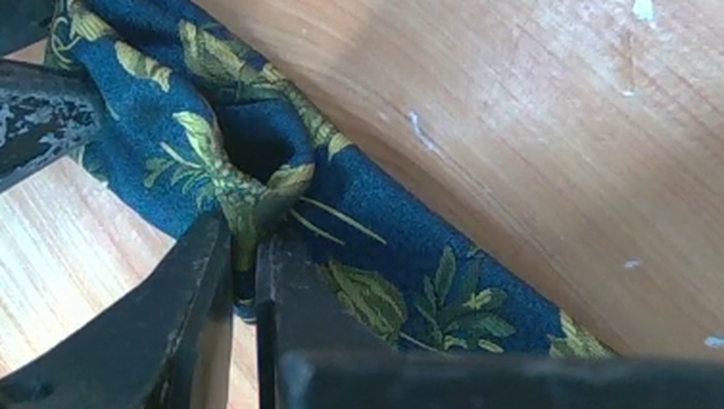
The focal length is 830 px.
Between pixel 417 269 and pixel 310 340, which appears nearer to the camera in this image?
pixel 310 340

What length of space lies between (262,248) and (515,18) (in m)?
0.052

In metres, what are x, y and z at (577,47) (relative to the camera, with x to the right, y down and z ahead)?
(0.030, -0.023, 0.119)

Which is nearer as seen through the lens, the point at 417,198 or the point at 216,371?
the point at 216,371

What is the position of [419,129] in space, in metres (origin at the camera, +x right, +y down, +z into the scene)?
(0.009, -0.012, 0.137)

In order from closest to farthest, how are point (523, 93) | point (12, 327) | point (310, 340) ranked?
point (310, 340), point (523, 93), point (12, 327)

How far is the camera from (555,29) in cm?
12.0

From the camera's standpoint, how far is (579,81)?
12.1 centimetres

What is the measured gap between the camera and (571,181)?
0.414 feet

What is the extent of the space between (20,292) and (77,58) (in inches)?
3.66

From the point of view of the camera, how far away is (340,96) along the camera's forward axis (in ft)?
0.471

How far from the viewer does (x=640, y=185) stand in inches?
4.75

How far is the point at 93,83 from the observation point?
0.150 metres

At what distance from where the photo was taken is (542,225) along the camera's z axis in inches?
5.15

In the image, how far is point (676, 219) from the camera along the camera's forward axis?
0.120m

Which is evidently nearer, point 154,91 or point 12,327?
point 154,91

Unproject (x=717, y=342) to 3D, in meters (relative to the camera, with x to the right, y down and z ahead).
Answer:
(0.049, 0.019, 0.122)

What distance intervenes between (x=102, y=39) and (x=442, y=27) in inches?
2.48

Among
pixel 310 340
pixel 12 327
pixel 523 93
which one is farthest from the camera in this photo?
pixel 12 327

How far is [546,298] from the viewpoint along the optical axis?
13.4 centimetres

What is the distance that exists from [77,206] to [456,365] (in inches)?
6.87

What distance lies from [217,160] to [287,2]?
0.101ft
